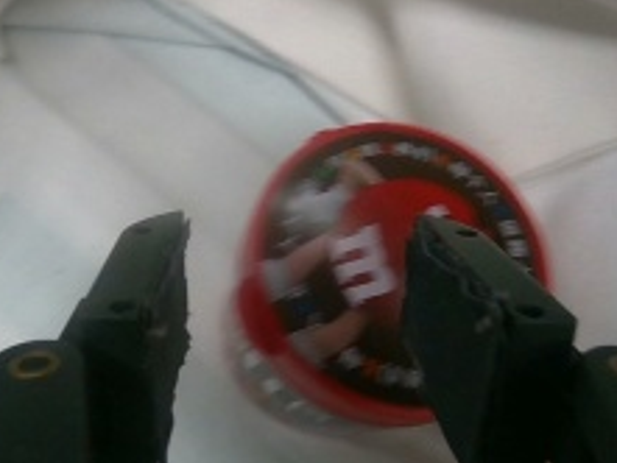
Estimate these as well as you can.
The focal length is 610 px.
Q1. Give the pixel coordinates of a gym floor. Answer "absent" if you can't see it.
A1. absent

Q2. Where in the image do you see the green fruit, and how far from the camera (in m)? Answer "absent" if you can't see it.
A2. absent

Q3. Does the photo show a printed lid? Reply YES or NO.
A3. YES

